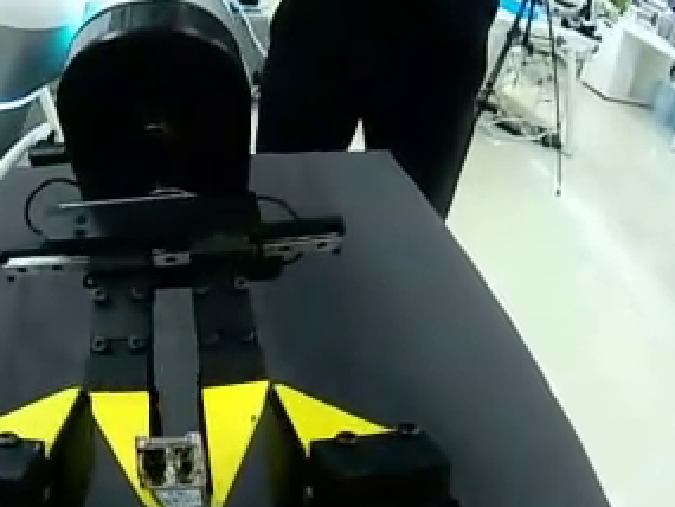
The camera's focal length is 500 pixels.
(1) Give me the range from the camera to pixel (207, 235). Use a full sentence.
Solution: Seen from the camera, pixel (207, 235) lies at a depth of 181 mm.
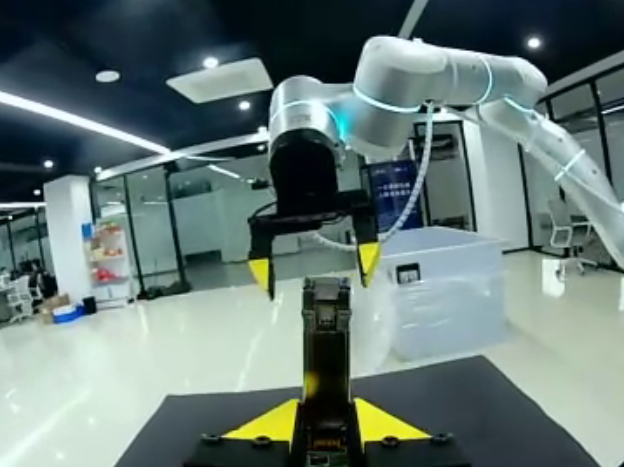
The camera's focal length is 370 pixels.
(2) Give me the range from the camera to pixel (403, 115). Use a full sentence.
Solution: Seen from the camera, pixel (403, 115) lies at a depth of 472 mm.
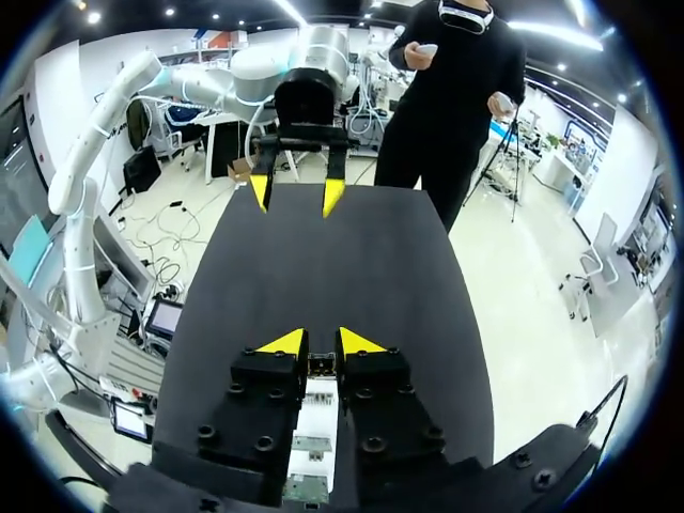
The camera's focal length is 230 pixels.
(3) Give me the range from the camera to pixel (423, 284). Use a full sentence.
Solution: Seen from the camera, pixel (423, 284) lies at a depth of 485 mm.
